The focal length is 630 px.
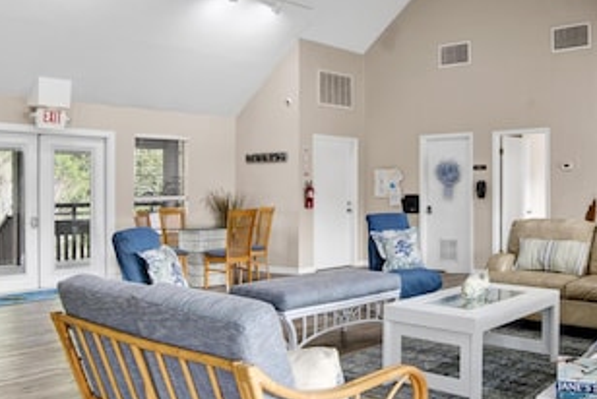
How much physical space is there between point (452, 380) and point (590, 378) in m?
1.75

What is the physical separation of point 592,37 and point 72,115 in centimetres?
620

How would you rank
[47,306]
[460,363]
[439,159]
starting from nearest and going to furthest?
[460,363]
[47,306]
[439,159]

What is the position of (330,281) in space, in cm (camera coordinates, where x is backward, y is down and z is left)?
(-453, 58, -25)

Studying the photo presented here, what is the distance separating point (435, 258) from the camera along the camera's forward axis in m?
8.49

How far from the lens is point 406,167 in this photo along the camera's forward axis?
8.78 meters

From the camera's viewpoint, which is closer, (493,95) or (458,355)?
(458,355)

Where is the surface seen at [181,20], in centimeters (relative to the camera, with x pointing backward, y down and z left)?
(-745, -205, 129)

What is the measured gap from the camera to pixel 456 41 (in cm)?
820

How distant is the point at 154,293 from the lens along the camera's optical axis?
205 centimetres

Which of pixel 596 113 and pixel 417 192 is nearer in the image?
pixel 596 113

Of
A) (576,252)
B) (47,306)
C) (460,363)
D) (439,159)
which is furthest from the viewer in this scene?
(439,159)

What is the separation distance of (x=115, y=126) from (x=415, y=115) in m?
3.90

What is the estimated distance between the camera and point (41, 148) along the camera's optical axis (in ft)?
25.9

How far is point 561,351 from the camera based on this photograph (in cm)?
436

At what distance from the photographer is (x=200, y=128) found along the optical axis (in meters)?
9.10

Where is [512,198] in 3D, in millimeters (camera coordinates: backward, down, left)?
(-7903, -9, -2787)

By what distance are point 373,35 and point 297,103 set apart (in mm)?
1563

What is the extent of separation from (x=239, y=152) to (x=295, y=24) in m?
2.13

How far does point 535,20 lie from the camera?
7.42m

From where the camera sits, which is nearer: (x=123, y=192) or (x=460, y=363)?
(x=460, y=363)

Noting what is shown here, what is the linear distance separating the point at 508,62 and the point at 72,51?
510cm

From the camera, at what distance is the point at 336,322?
193 inches
